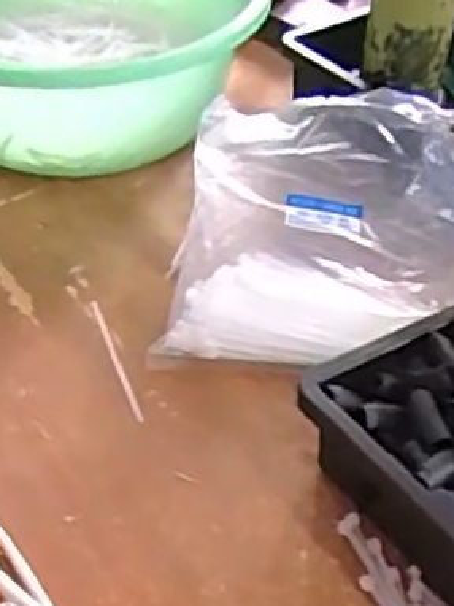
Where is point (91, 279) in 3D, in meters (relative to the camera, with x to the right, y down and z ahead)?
(-0.096, -0.016, 0.696)

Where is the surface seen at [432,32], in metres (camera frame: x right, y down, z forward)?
(0.159, -0.209, 0.783)

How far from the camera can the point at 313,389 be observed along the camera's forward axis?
528mm

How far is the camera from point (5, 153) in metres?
0.769

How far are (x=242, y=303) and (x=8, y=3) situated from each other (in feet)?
1.390

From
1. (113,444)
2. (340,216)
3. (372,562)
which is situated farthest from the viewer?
(340,216)

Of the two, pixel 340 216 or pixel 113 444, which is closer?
pixel 113 444

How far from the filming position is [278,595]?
504 millimetres

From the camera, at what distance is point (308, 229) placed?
67.2 cm

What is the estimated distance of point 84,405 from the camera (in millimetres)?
603

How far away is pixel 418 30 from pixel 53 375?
1.307 feet

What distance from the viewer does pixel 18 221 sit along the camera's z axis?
746mm

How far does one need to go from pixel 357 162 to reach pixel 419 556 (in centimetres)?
29.2

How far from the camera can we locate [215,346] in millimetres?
631

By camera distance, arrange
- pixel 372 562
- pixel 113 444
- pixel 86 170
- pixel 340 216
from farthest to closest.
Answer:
pixel 86 170
pixel 340 216
pixel 113 444
pixel 372 562

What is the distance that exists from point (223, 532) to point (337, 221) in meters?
0.240

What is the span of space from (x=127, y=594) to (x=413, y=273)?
287 millimetres

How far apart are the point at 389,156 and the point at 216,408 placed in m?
0.221

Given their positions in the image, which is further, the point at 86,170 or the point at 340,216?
the point at 86,170

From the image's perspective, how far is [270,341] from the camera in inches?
24.69

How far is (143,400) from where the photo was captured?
60.7 centimetres

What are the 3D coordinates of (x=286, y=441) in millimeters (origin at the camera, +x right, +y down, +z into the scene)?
(35, 82, 585)

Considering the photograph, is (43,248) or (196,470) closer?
(196,470)
